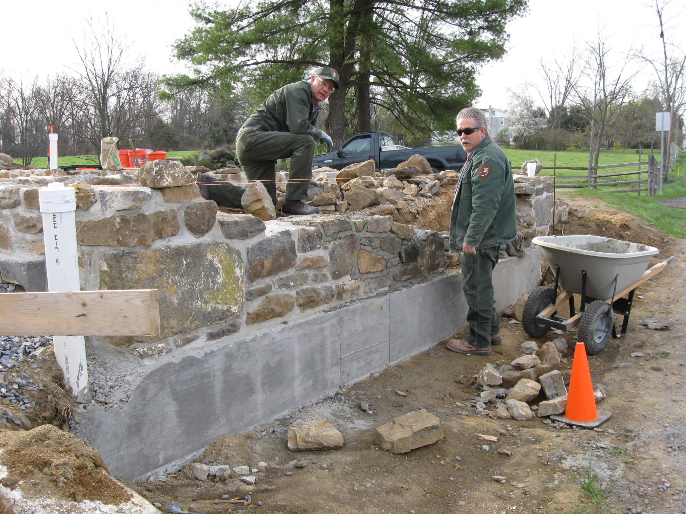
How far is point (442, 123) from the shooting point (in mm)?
15719

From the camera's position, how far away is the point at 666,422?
347 cm

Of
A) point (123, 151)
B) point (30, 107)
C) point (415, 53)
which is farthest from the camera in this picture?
point (30, 107)

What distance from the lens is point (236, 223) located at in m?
3.20

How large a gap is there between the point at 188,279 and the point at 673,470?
2874 millimetres

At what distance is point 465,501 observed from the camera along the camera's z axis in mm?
2658

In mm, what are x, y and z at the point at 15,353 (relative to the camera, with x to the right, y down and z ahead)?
(-1600, 474, 2562)

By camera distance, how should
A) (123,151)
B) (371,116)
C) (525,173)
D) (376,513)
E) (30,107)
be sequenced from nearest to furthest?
(376,513), (525,173), (123,151), (30,107), (371,116)

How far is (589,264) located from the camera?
482 cm

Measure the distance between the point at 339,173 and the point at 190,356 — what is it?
169 inches

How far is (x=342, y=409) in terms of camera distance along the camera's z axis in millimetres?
3750

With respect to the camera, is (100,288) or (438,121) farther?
(438,121)

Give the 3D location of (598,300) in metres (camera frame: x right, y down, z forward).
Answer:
(2.42, 0.41, 4.96)

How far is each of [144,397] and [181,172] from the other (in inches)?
47.2

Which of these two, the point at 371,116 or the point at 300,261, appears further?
the point at 371,116

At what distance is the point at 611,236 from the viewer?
905 cm

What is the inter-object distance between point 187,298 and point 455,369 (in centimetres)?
260

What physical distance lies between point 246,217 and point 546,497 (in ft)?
7.50

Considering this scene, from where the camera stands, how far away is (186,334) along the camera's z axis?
2.96 metres

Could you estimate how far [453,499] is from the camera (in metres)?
2.69

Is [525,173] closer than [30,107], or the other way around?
[525,173]

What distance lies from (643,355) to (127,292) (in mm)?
4743

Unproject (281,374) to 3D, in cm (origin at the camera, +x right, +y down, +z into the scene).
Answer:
(-41, 78, 348)
